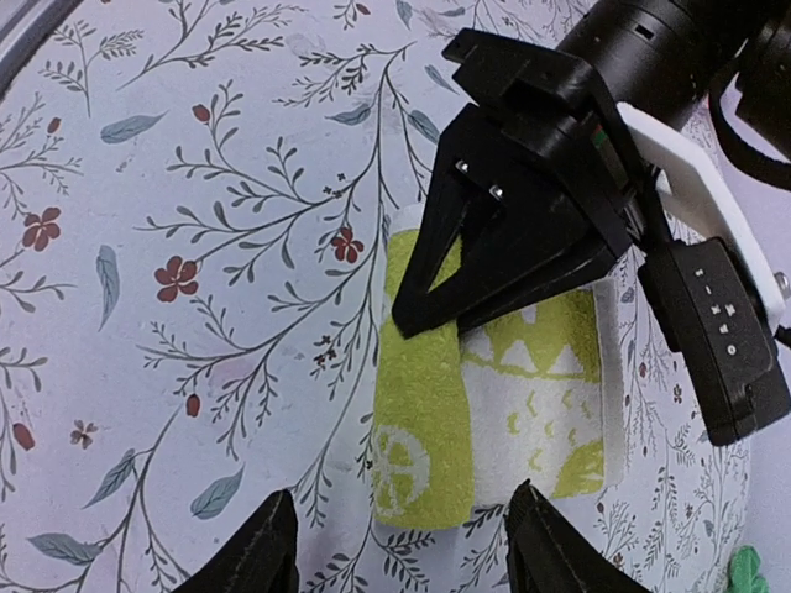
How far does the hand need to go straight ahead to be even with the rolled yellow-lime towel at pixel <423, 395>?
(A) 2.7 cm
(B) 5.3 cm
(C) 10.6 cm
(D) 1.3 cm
(B)
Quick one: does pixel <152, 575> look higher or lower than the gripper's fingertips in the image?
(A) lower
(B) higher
(A)
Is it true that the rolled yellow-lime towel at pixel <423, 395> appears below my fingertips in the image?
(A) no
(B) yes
(A)
